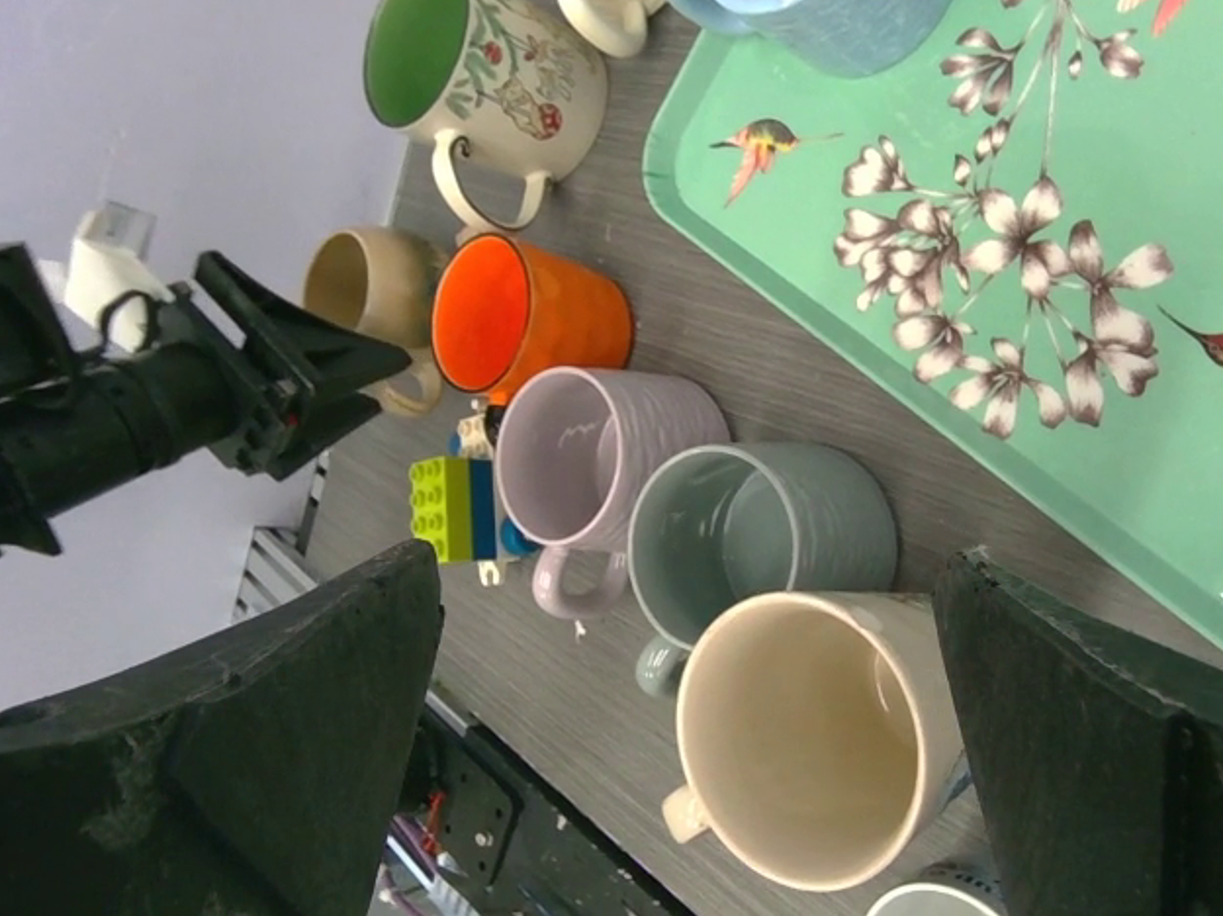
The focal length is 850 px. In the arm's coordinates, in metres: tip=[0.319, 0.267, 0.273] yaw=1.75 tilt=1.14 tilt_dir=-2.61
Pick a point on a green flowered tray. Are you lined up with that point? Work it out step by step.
Green flowered tray: pixel (1083, 218)
Where the gripper would land if it went straight down: (1061, 578)
Error right in the picture ≈ 0.021 m
Error up in the picture ≈ 0.150 m
Picture right, in the arm's axes = (cos(yaw), sin(yaw)) = (cos(1.75), sin(1.75)) = (-0.178, 0.984)
Picture up, in the arm's axes = (-sin(yaw), cos(yaw)) = (-0.984, -0.178)
Move = error right * picture right + error up * picture up = 0.021 * (-0.178, 0.984) + 0.150 * (-0.984, -0.178) = (-0.151, -0.006) m
Goal = tip + move = (0.319, 0.267) + (-0.151, -0.006) = (0.168, 0.261) m
Distance to move = sqrt((-0.151)^2 + (-0.006)^2) = 0.151 m
Lined up (within 0.02 m)? 0.151 >= 0.02, so no
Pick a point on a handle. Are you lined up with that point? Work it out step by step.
Handle: pixel (451, 139)
Where the gripper would land if it went straight down: (1061, 578)
Error right in the picture ≈ -0.289 m
Error up in the picture ≈ 0.249 m
Picture right, in the arm's axes = (cos(yaw), sin(yaw)) = (cos(1.75), sin(1.75)) = (-0.178, 0.984)
Picture up, in the arm's axes = (-sin(yaw), cos(yaw)) = (-0.984, -0.178)
Move = error right * picture right + error up * picture up = -0.289 * (-0.178, 0.984) + 0.249 * (-0.984, -0.178) = (-0.194, -0.329) m
Goal = tip + move = (0.319, 0.267) + (-0.194, -0.329) = (0.125, -0.062) m
Distance to move = sqrt((-0.194)^2 + (-0.329)^2) = 0.382 m
Lined up (within 0.02 m)? 0.382 >= 0.02, so no
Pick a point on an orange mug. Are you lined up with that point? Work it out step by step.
Orange mug: pixel (531, 314)
Where the gripper would land if it went straight down: (1061, 578)
Error right in the picture ≈ -0.230 m
Error up in the picture ≈ 0.137 m
Picture right, in the arm's axes = (cos(yaw), sin(yaw)) = (cos(1.75), sin(1.75)) = (-0.178, 0.984)
Picture up, in the arm's axes = (-sin(yaw), cos(yaw)) = (-0.984, -0.178)
Move = error right * picture right + error up * picture up = -0.230 * (-0.178, 0.984) + 0.137 * (-0.984, -0.178) = (-0.094, -0.251) m
Goal = tip + move = (0.319, 0.267) + (-0.094, -0.251) = (0.225, 0.016) m
Distance to move = sqrt((-0.094)^2 + (-0.251)^2) = 0.268 m
Lined up (within 0.02 m)? 0.268 >= 0.02, so no
